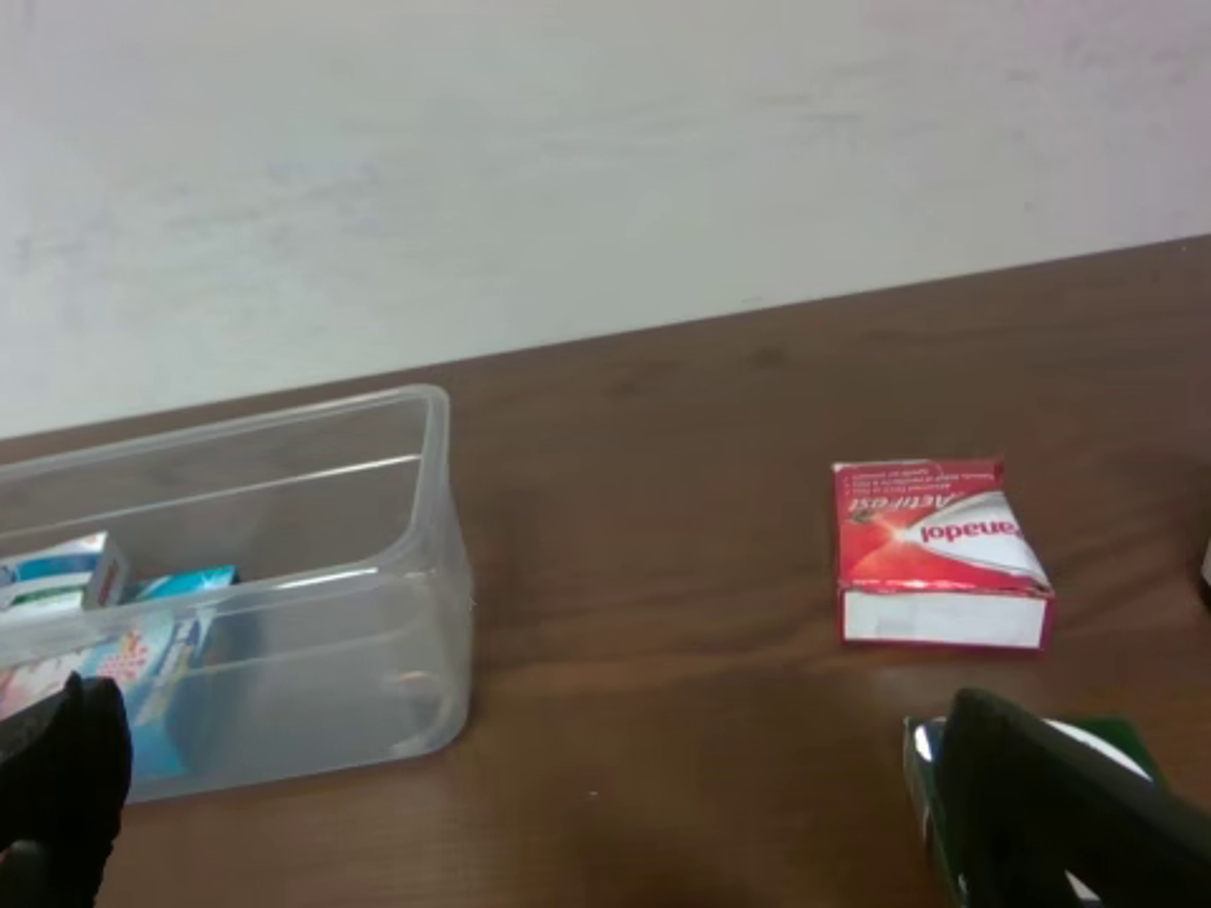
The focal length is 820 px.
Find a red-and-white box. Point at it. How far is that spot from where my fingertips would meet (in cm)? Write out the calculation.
Where the fingertips would meet: at (530, 751), depth ≈ 9.5 cm
Red-and-white box: at (939, 576), depth ≈ 29.4 cm
Forward = object depth − fingertip depth = 29.4 − 9.5 = 19.9 cm
Right of the fingertips ≈ 14.7 cm
Down from the fingertips ≈ 1.1 cm
Straight-line distance = √(forward² + right² + down²) = √(19.9² + 14.7² + 1.1²) = 24.8 cm
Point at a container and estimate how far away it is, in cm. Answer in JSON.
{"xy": [301, 493], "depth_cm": 37.4}
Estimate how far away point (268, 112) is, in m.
0.543
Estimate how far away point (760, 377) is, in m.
0.520
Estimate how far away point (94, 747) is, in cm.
8.9
